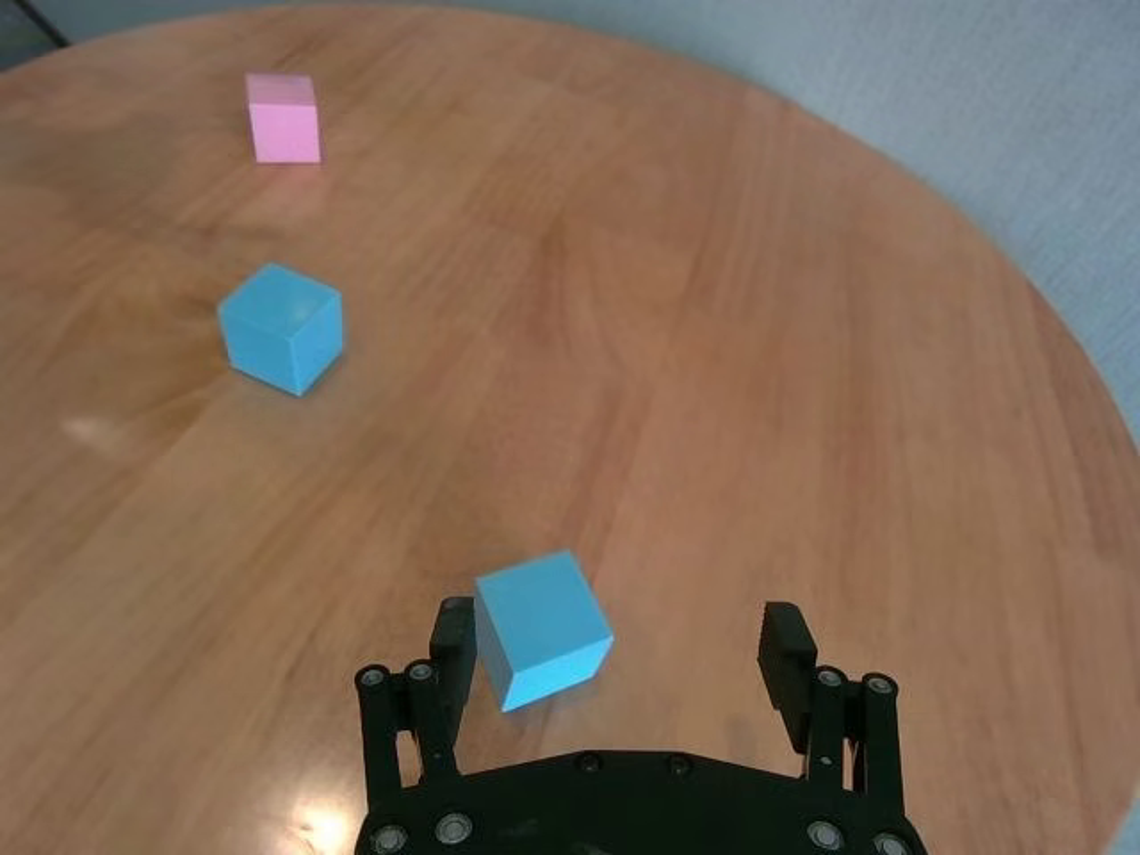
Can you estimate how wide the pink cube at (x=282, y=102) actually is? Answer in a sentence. That'd be about 0.030 m.
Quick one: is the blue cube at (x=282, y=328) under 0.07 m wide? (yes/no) yes
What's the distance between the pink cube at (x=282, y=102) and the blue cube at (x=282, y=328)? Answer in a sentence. I get 0.153 m.
